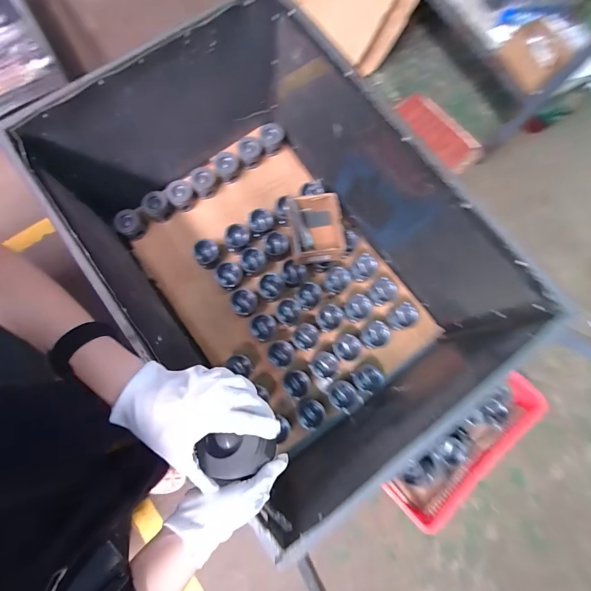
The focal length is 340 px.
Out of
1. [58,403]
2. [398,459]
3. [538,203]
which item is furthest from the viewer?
[538,203]

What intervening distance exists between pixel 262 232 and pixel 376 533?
1.097 m

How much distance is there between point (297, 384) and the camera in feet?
3.488

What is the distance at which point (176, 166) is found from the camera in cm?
116.5

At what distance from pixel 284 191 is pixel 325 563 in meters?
1.297

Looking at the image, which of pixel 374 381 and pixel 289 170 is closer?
pixel 374 381

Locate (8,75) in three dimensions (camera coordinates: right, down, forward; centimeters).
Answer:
(-99.0, -75.5, 112.8)

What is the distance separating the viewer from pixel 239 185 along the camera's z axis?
4.038 feet

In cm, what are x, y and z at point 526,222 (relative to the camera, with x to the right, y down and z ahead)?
(99.3, -31.4, 151.9)

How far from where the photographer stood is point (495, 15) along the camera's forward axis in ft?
4.166

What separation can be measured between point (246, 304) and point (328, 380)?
0.357 m

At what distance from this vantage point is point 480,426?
122.9cm

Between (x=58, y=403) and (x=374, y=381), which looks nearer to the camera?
(x=58, y=403)

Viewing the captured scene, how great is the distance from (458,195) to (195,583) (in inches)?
55.85

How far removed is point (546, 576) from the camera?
1248 mm

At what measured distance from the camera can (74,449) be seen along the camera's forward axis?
0.486 m

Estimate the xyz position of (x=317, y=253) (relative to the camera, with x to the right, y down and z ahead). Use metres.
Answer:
(0.064, -0.126, 1.033)

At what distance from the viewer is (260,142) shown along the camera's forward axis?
47.84 inches

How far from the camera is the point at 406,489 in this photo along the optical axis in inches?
47.98

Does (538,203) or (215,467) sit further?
(538,203)

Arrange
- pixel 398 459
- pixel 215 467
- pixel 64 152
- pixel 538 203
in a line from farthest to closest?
pixel 538 203
pixel 64 152
pixel 398 459
pixel 215 467

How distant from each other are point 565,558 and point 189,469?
63.30 inches

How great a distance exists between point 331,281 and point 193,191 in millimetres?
574
